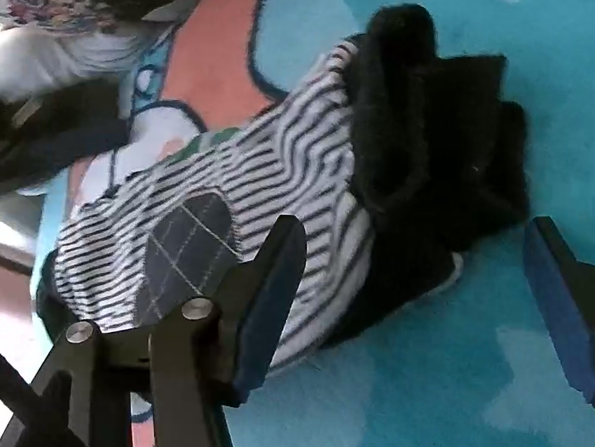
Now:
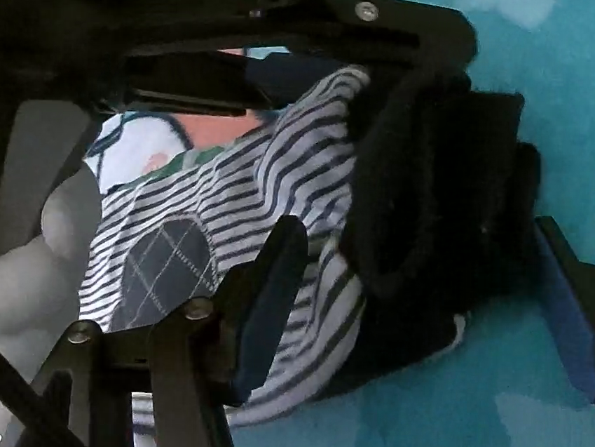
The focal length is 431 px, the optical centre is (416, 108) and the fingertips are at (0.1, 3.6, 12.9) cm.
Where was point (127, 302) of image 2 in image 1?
[151, 280]
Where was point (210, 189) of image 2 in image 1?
[229, 164]
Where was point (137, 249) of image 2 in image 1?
[159, 228]
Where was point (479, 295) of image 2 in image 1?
[474, 235]
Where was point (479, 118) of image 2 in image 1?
[466, 79]
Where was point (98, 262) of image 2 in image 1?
[119, 246]
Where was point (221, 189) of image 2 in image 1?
[240, 163]
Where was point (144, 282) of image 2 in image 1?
[167, 258]
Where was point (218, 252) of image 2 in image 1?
[240, 218]
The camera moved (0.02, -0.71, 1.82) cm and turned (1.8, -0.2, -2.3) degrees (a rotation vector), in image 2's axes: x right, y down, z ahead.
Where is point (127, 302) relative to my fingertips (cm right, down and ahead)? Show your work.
Match in image 1: (151, 280)
Lens distortion: too large to triangulate
Depth by eye ~ 16.8 cm
Right of the camera ~ -14.8 cm
Down from the camera ~ 9.9 cm
Offset = (right, down, depth) - fingertips = (-14.8, 9.9, 16.8) - (0.1, 3.6, 12.9) = (-14.9, 6.3, 3.9) cm
Between the fingers? no
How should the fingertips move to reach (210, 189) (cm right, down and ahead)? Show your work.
Match in image 1: (229, 164)
Lens distortion: too large to triangulate
Depth by eye ~ 16.8 cm
Right of the camera ~ -8.8 cm
Down from the camera ~ 3.4 cm
Offset = (right, down, depth) - fingertips = (-8.8, 3.4, 16.8) - (0.1, 3.6, 12.9) = (-8.9, -0.2, 3.9) cm
Between the fingers? no
